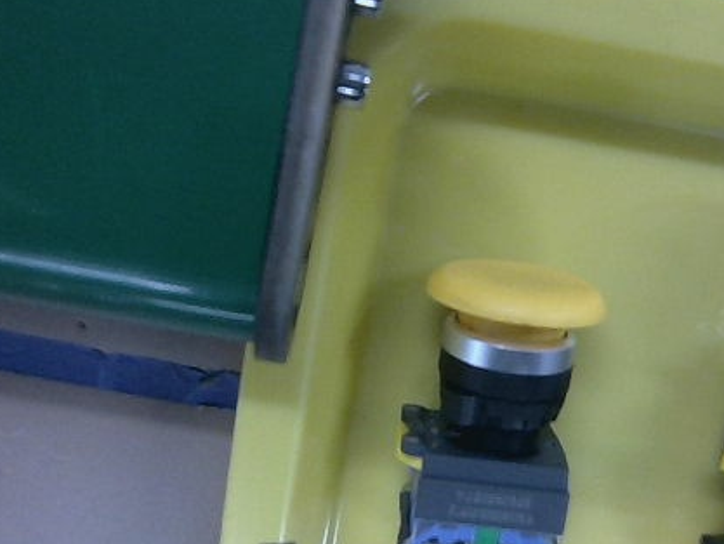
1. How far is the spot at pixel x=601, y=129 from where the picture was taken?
The spot at pixel x=601, y=129 sits about 18.6 centimetres away.
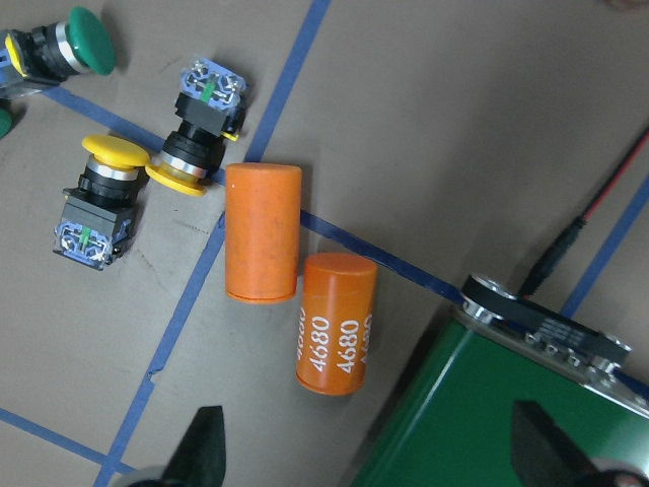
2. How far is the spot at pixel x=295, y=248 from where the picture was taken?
The spot at pixel x=295, y=248 sits about 28.9 centimetres away.
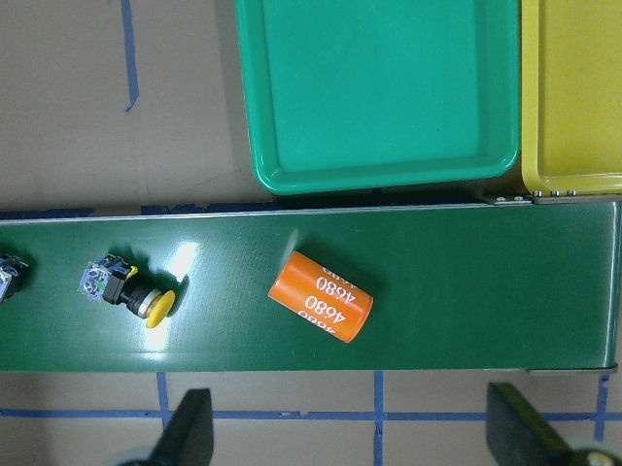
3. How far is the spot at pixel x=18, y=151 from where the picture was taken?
The spot at pixel x=18, y=151 sits about 48.3 centimetres away.
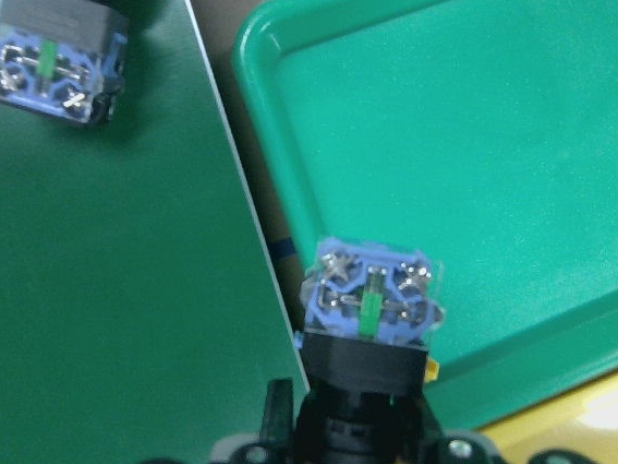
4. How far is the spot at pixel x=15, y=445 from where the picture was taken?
The spot at pixel x=15, y=445 sits about 19.8 centimetres away.
